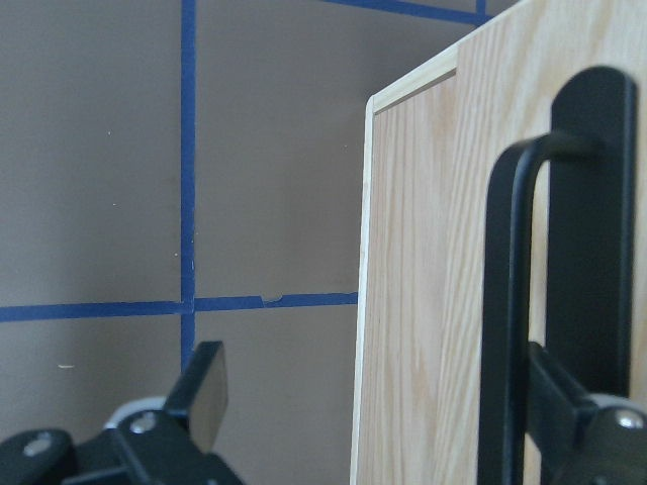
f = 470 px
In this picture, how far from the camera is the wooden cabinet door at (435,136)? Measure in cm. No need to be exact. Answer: 27
